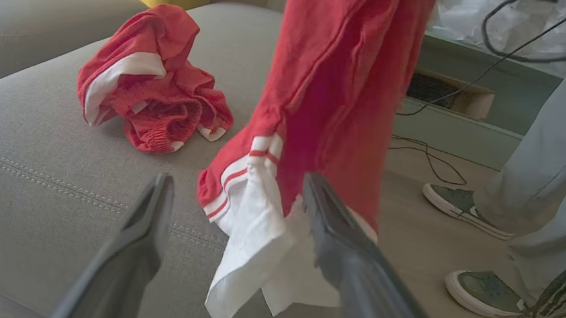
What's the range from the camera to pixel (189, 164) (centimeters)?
35.3 centimeters.
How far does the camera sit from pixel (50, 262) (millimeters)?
334 millimeters.
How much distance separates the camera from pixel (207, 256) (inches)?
11.8 inches.
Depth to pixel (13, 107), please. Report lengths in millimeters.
359 millimeters.
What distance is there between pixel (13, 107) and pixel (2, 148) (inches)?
2.7 inches.
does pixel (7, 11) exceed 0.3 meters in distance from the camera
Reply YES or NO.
YES.
